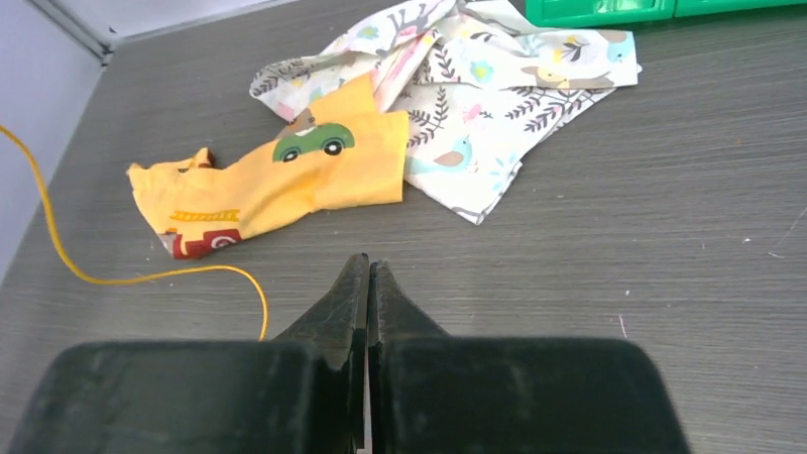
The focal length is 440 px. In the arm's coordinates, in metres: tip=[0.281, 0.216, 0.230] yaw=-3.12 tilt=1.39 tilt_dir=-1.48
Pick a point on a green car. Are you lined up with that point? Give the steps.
Green car: at (328, 138)
Where the gripper would land if it went straight down: (477, 371)
Gap right in the image ≈ -0.116 m
Gap up in the image ≈ 0.226 m
Image right, in the arm's axes = (cos(yaw), sin(yaw)) = (cos(-3.12), sin(-3.12)) = (-1.000, -0.022)
Image up, in the arm's axes = (-sin(yaw), cos(yaw)) = (0.022, -1.000)
Move = gap right × image right + gap up × image up = -0.116 × (-1.000, -0.022) + 0.226 × (0.022, -1.000) = (0.121, -0.223) m
New position = tip + move = (0.281, 0.216) + (0.121, -0.223) = (0.402, -0.007) m
Length of the move = √(0.121² + (-0.223)²) = 0.254 m
Lined up (within 0.02 m)? 0.254 ≥ 0.02, so no
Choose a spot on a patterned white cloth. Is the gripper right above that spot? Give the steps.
Patterned white cloth: at (491, 80)
Where the gripper would land if it went straight down: (477, 371)
Gap right in the image ≈ 0.049 m
Gap up in the image ≈ 0.265 m
Image right, in the arm's axes = (cos(yaw), sin(yaw)) = (cos(-3.12), sin(-3.12)) = (-1.000, -0.022)
Image up, in the arm's axes = (-sin(yaw), cos(yaw)) = (0.022, -1.000)
Move = gap right × image right + gap up × image up = 0.049 × (-1.000, -0.022) + 0.265 × (0.022, -1.000) = (-0.043, -0.266) m
New position = tip + move = (0.281, 0.216) + (-0.043, -0.266) = (0.238, -0.050) m
Length of the move = √((-0.043)² + (-0.266)²) = 0.269 m
Lined up (within 0.02 m)? 0.269 ≥ 0.02, so no
